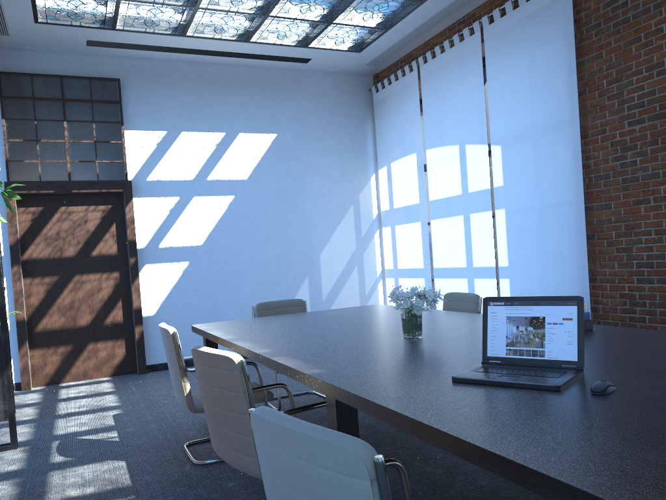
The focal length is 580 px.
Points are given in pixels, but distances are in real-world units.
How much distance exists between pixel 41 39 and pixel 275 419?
677 cm

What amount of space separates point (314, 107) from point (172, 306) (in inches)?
137

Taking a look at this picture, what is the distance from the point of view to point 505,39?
6.00 metres

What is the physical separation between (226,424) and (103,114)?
576 cm

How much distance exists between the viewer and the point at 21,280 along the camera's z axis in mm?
6706

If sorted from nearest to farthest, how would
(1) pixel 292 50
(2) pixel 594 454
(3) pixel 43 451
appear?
(2) pixel 594 454
(3) pixel 43 451
(1) pixel 292 50

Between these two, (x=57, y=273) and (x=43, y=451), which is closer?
(x=43, y=451)

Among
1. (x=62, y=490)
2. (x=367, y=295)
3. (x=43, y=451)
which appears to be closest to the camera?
(x=62, y=490)

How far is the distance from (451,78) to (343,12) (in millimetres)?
1484

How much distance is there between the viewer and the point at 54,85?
6.90 meters

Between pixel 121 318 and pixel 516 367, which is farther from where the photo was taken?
pixel 121 318

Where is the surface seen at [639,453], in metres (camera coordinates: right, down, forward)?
(0.68, 0.40, 1.29)

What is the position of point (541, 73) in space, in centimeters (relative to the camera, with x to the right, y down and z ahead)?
(202, -193, 559)

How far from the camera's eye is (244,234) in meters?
7.90

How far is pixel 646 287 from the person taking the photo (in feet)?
15.8

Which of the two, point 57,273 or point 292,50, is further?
point 292,50

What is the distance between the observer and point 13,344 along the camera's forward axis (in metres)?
6.75

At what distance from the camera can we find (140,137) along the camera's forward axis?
289 inches

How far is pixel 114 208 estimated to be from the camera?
7266mm

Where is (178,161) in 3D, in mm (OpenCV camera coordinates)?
(-2020, -1454, 7538)

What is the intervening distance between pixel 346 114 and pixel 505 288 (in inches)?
148

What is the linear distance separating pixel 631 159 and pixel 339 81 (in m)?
4.75

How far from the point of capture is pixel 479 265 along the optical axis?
6.65 metres
